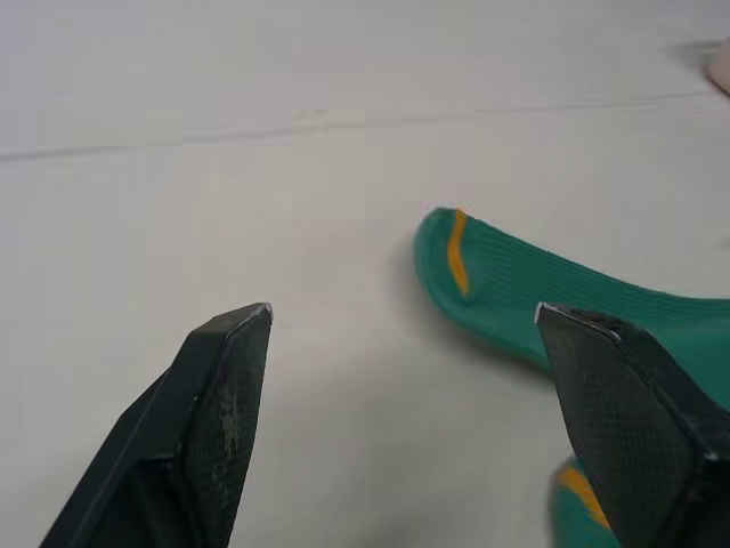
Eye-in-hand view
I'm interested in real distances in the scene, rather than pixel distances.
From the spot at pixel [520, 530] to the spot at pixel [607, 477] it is 6.0 cm.
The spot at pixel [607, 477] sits 7.4 cm from the camera.
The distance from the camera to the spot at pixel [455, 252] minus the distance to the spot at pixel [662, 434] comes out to 13.1 cm.
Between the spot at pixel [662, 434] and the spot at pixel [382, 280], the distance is 13.3 cm.
